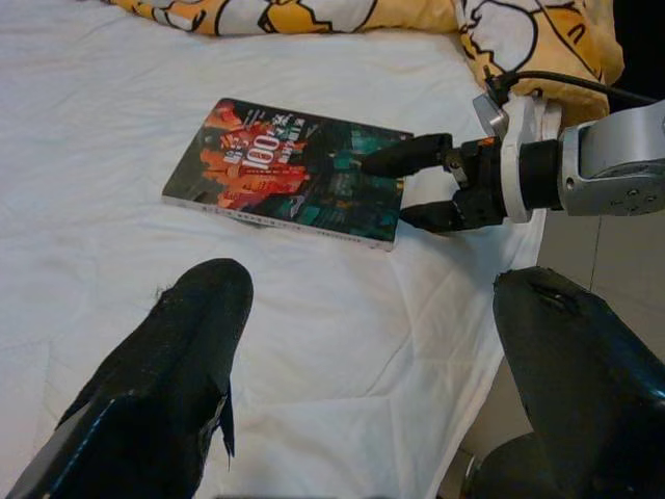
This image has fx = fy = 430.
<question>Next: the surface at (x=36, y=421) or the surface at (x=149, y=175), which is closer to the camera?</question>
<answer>The surface at (x=36, y=421)</answer>
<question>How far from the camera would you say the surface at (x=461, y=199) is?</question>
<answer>0.306 m</answer>
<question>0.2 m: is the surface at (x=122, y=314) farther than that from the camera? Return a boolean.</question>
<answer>True</answer>
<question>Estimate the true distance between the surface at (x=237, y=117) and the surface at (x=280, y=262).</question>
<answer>0.173 m</answer>
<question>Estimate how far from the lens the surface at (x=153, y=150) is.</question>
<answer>0.402 m</answer>
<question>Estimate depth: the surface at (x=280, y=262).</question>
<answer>0.315 m</answer>
